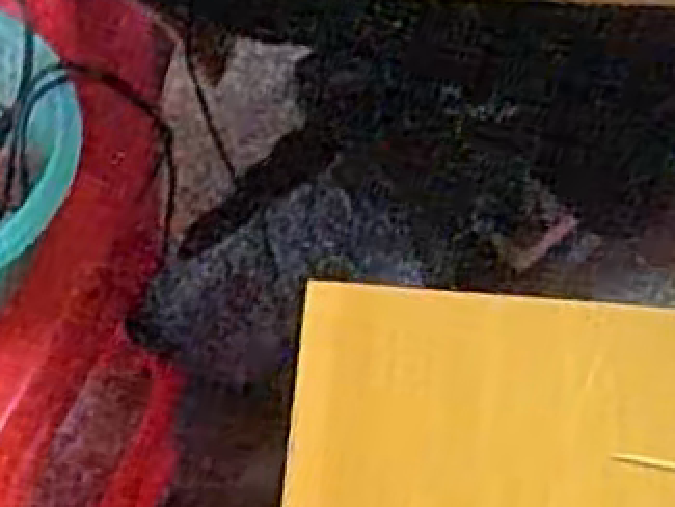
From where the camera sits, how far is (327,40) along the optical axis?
2.600 ft

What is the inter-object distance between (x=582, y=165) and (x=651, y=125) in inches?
2.18

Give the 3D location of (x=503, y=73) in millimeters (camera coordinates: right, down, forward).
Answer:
(106, -115, 797)

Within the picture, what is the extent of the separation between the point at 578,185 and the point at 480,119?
0.282 feet

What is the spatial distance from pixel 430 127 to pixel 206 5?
169 millimetres

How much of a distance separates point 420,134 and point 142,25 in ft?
0.646

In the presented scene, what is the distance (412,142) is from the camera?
841 mm

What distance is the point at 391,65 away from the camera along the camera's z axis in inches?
31.62

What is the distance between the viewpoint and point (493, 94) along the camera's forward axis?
811mm

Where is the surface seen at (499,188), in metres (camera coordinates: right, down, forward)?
(0.112, -0.045, 0.859)

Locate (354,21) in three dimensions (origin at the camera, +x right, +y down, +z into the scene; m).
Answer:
(0.010, -0.145, 0.779)

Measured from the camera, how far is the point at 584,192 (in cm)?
85.9

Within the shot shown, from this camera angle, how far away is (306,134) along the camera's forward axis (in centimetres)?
83.9

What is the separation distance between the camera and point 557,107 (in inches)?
31.80

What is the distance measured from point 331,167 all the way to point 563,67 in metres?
0.174

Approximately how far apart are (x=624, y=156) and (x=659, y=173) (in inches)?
1.14

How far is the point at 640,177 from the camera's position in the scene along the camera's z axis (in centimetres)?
84.1

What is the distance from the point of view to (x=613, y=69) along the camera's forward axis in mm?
780
